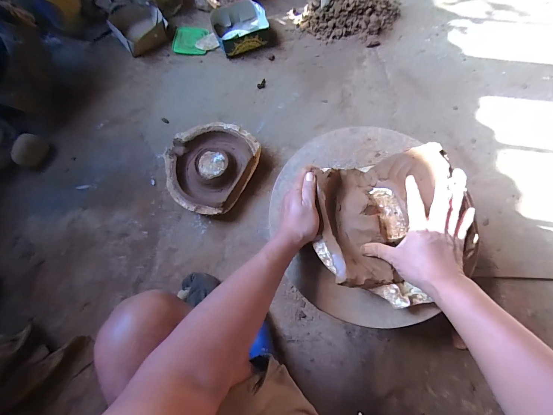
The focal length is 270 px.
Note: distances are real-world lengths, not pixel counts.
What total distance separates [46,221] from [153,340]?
76.9cm

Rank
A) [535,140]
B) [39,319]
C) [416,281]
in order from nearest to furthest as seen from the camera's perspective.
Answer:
[416,281]
[39,319]
[535,140]

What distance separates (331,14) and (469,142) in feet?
2.28

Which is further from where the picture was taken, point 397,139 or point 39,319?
point 39,319

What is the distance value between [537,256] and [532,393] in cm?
71.1

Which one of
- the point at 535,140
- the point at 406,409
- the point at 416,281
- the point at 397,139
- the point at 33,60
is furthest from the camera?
the point at 535,140

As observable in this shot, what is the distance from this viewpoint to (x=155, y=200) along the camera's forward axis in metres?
0.85

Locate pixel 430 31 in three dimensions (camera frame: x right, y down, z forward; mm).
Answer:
(599, -684, 1039)

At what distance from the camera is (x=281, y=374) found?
1.420 ft

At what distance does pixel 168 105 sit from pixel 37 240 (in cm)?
58.8

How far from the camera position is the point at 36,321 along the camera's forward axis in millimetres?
706

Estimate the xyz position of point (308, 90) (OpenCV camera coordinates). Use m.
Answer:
(0.114, -0.422, 0.965)

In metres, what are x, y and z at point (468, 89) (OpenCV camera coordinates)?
(0.692, -0.426, 0.962)

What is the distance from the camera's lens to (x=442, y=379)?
2.211ft

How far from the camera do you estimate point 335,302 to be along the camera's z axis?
492mm

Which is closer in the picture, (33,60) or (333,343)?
(333,343)

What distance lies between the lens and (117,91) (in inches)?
37.13

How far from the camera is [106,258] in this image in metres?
0.80

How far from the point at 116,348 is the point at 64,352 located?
1.868 ft

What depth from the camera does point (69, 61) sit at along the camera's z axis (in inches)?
37.33

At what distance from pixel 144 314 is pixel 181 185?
1.779 feet

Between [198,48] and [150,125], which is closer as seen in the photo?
[150,125]

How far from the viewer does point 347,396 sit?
65.6 cm
